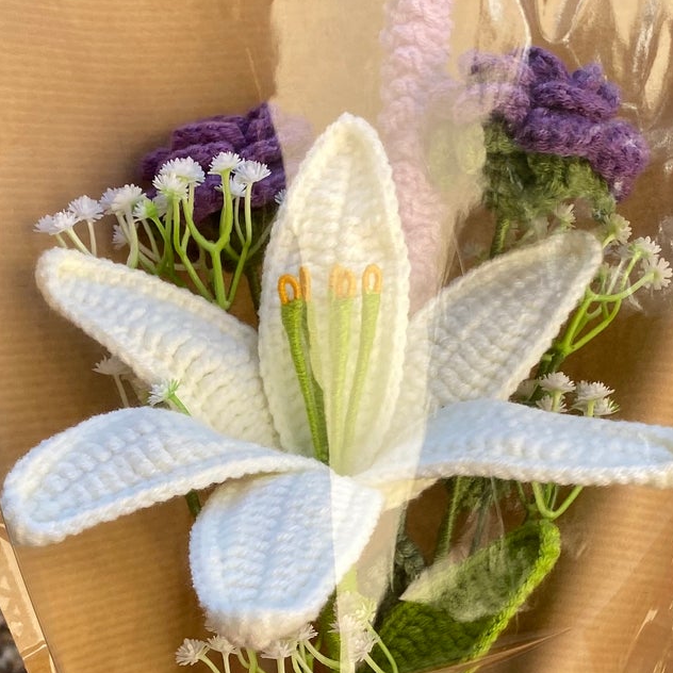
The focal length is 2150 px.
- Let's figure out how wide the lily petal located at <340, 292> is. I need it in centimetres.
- It's about 3.4 centimetres across.
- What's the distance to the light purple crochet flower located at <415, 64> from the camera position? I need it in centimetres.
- Its depth is about 49.9 centimetres.
